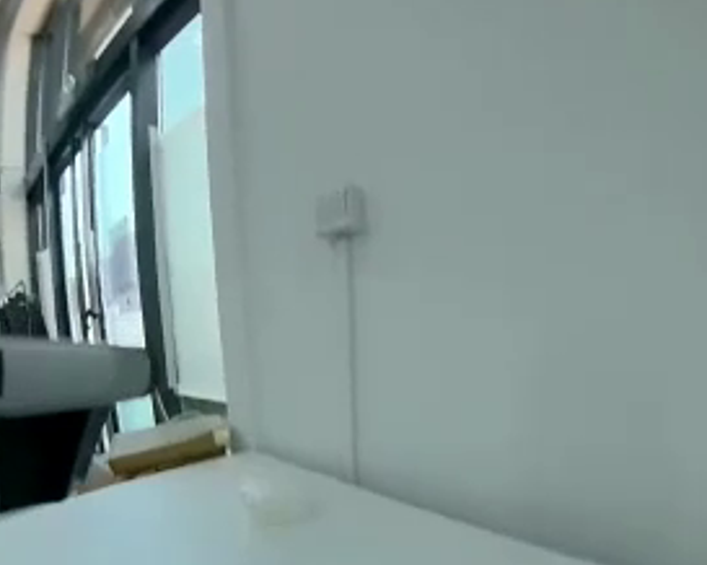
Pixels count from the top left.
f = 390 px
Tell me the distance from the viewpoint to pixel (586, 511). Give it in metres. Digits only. 0.451
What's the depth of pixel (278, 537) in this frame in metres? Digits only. 0.455
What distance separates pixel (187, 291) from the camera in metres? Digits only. 1.588
